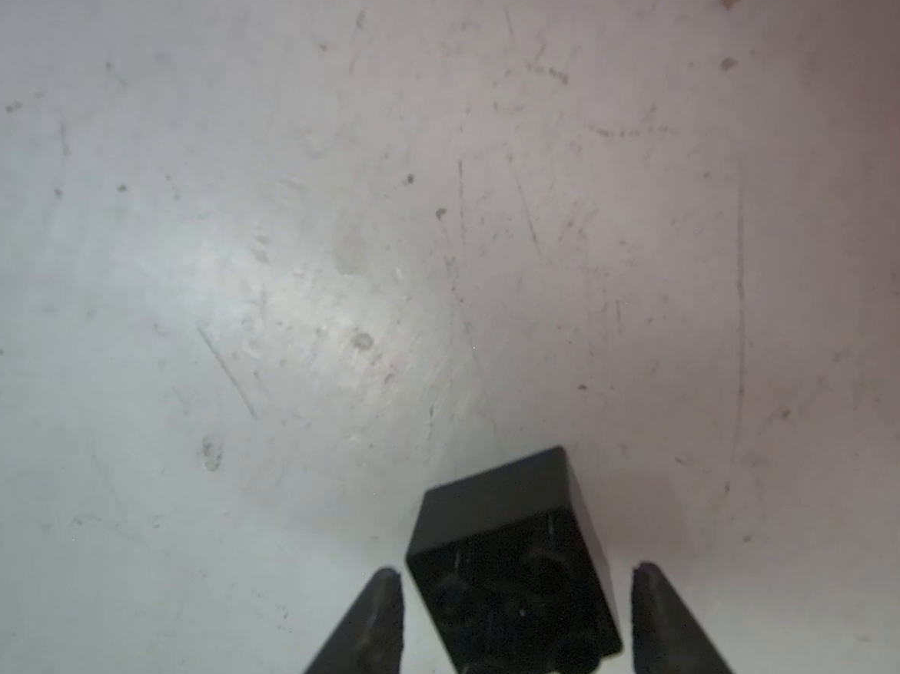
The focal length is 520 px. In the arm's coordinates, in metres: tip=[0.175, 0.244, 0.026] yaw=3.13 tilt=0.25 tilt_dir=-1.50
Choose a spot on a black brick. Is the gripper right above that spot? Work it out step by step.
Black brick: at (510, 533)
Going straight down, the gripper lands at: (526, 595)
Gap right in the image ≈ -0.003 m
Gap up in the image ≈ 0.013 m
Image right, in the arm's axes = (cos(yaw), sin(yaw)) = (cos(3.13), sin(3.13)) = (-1.000, 0.012)
Image up, in the arm's axes = (-sin(yaw), cos(yaw)) = (-0.012, -1.000)
Move = gap right * image right + gap up * image up = -0.003 * (-1.000, 0.012) + 0.013 * (-0.012, -1.000) = (0.003, -0.013) m
Goal = tip + move = (0.175, 0.244) + (0.003, -0.013) = (0.178, 0.231) m
Distance to move = sqrt(0.003^2 + (-0.013)^2) = 0.013 m
Lined up (within 0.02 m)? 0.013 < 0.02, so yes
